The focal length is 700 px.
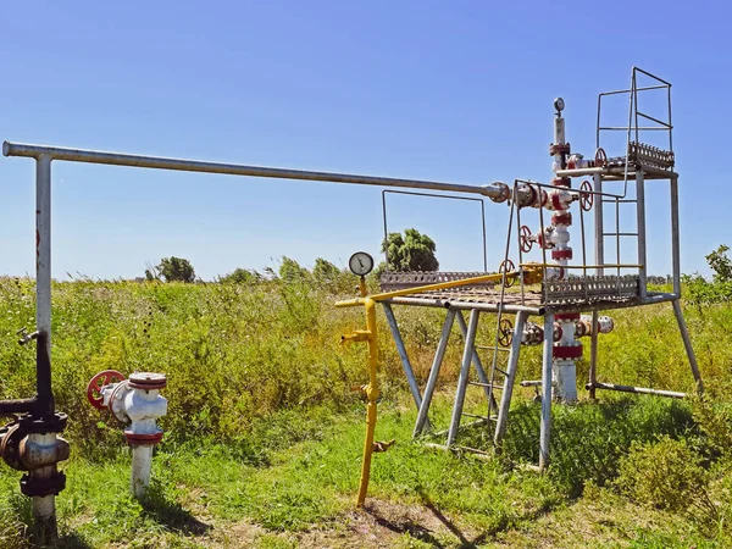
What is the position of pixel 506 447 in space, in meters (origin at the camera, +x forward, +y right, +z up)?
(6.34, 1.28, -1.57)

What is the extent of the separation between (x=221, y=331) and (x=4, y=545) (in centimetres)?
602

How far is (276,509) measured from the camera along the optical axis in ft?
16.4

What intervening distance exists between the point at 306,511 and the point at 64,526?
1.60 metres

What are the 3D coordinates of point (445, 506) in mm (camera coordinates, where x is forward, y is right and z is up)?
(5309, 608, -1769)

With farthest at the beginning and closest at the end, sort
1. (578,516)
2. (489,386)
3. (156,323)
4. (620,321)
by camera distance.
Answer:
(620,321)
(156,323)
(489,386)
(578,516)

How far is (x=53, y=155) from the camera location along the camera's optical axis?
4160mm

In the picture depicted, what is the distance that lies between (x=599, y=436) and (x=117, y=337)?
5.13 metres

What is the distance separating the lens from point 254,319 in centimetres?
1152

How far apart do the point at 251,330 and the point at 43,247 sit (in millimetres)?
6674

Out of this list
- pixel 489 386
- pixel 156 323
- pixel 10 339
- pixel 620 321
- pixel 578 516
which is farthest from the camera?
pixel 620 321

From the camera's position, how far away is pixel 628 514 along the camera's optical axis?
5.23 meters

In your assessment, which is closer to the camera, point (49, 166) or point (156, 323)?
point (49, 166)

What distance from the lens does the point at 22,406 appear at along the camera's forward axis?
4238mm

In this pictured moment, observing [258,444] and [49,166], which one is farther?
[258,444]

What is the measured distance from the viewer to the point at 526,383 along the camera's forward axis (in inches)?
338

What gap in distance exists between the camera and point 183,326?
8.59 metres

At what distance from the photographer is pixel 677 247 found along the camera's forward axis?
7941 millimetres

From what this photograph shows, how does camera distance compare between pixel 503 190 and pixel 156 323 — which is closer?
pixel 503 190

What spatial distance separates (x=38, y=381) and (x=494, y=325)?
9219 mm

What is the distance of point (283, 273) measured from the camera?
582 inches

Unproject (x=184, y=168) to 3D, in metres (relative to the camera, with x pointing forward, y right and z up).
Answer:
(4.56, -1.19, 0.69)

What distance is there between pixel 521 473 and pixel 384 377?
13.6ft
